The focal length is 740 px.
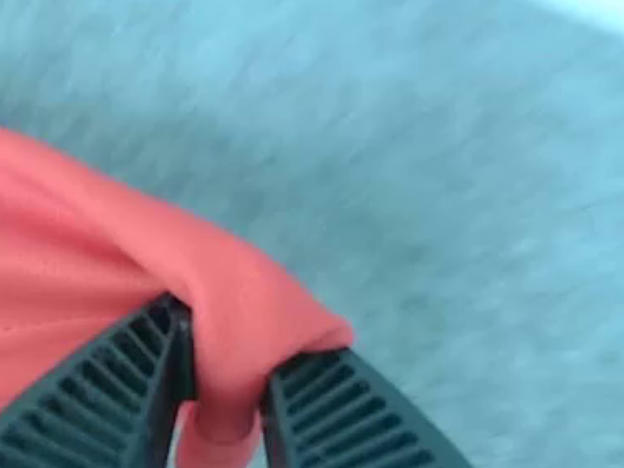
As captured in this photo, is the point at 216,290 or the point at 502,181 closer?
the point at 216,290

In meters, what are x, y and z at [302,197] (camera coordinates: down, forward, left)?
(-0.016, 0.325, 0.004)

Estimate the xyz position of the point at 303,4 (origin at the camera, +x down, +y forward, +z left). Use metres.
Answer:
(-0.107, 0.340, 0.004)

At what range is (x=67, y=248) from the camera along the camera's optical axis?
0.14 meters

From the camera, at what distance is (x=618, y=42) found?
404mm

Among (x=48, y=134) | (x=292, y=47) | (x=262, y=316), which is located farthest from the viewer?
(x=292, y=47)

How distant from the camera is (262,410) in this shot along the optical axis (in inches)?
4.69

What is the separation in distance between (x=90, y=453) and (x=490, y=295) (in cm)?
28.1

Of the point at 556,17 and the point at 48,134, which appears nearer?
the point at 48,134

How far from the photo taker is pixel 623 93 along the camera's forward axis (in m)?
0.40

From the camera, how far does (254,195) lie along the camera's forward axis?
1.040 feet

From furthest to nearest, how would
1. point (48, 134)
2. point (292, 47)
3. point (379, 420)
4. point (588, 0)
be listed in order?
point (588, 0), point (292, 47), point (48, 134), point (379, 420)

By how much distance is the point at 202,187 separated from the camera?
0.31 metres

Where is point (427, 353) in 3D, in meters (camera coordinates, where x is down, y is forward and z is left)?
(0.052, 0.335, -0.051)

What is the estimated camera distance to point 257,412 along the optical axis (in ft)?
0.41

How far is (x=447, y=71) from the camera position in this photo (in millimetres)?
362

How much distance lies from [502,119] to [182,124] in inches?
6.27

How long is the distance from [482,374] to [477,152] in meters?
0.10

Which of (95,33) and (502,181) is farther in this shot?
(502,181)

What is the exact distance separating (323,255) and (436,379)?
73 millimetres

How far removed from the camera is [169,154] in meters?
0.31

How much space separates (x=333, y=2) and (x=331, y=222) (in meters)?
0.10

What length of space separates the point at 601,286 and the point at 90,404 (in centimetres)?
32.0
